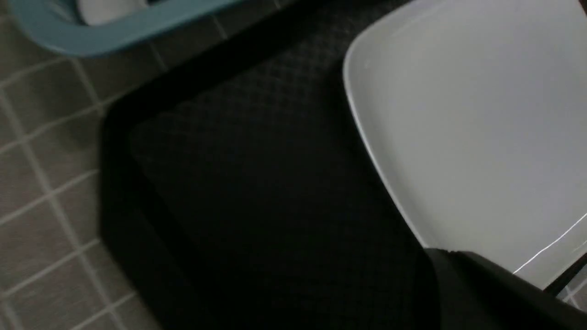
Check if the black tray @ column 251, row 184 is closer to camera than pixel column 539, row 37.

yes

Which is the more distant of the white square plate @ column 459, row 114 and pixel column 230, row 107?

the white square plate @ column 459, row 114

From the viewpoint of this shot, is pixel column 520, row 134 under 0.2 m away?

no

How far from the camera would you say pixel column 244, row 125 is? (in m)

about 0.280 m

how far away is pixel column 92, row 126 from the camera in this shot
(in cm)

about 25.8 cm

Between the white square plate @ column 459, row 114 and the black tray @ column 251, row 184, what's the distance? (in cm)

about 17.2 cm

